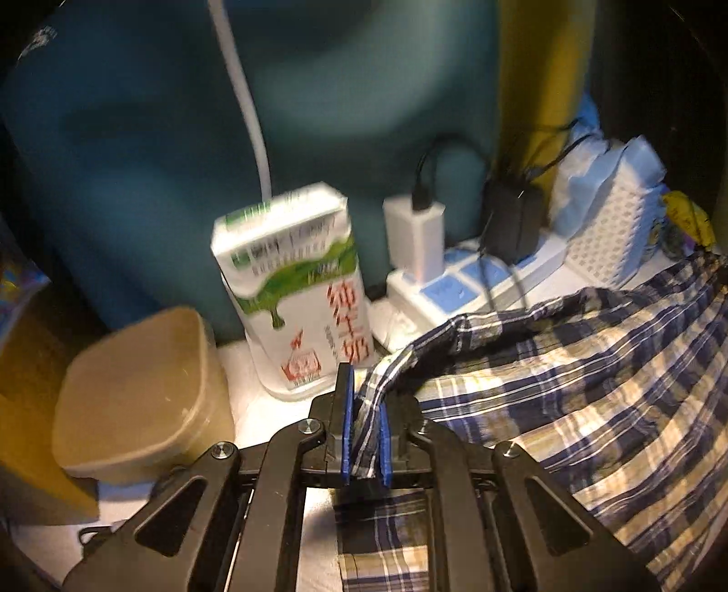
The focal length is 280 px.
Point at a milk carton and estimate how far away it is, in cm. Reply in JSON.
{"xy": [296, 283], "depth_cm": 13.3}
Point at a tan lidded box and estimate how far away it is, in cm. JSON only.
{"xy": [136, 387], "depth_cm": 12.5}
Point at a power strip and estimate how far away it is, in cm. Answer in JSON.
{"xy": [473, 283], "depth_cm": 20.6}
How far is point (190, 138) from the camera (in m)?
0.114
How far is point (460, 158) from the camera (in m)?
0.169
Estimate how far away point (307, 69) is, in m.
0.104
